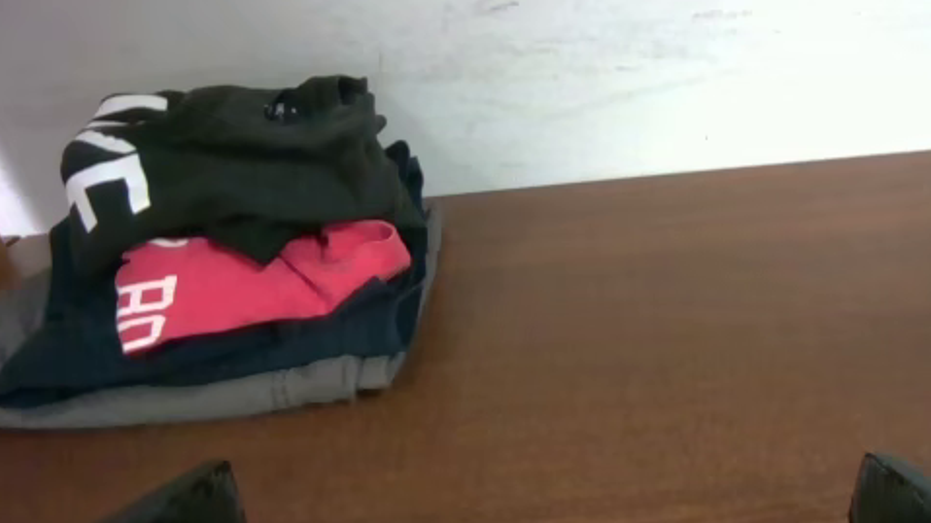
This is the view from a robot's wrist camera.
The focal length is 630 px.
> Side offset from my fingertips to the fabric at column 193, row 288 (millimetres)?
Left by 204 millimeters
> Please say if the black garment at column 236, row 166 is on the left or right of the tool.
Left
> What's the depth of the fabric at column 193, row 288 in this frame (millimetres)?
358 millimeters
